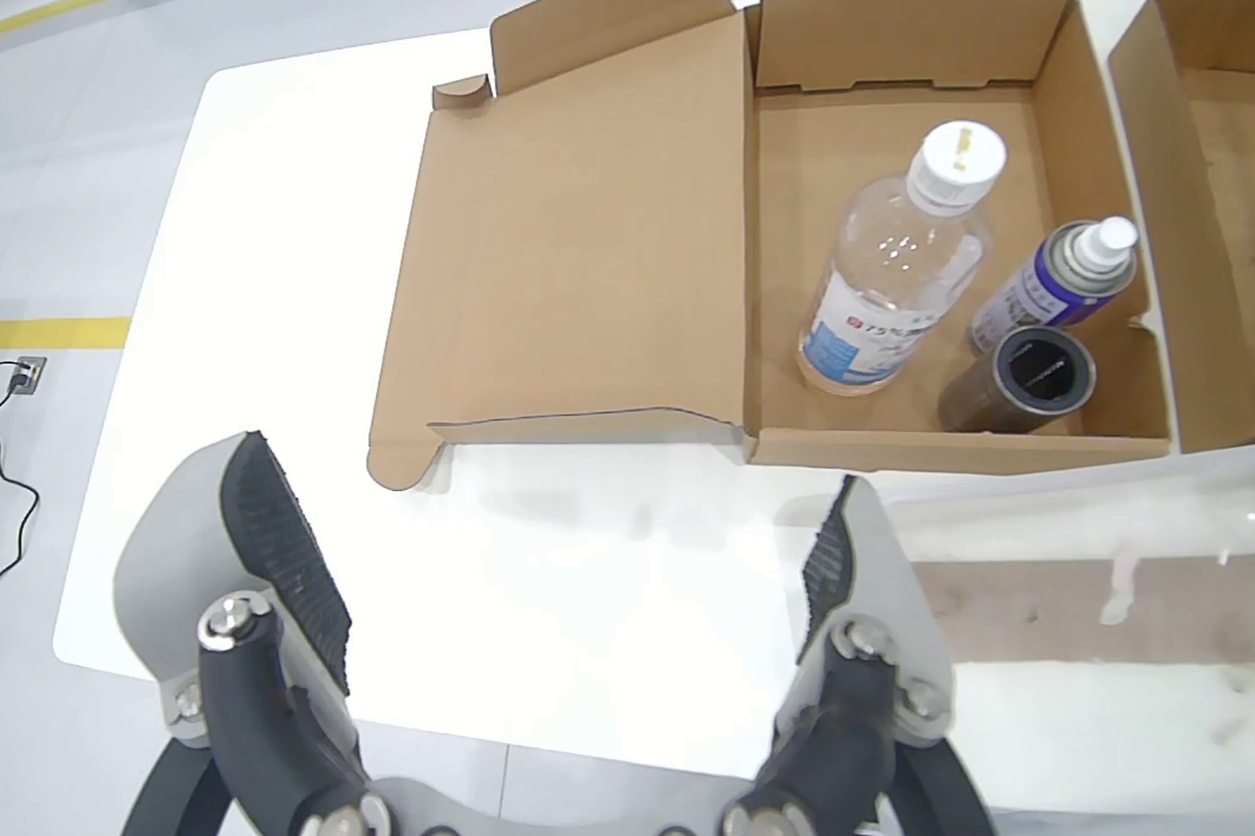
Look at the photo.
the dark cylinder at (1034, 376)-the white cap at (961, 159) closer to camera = white cap
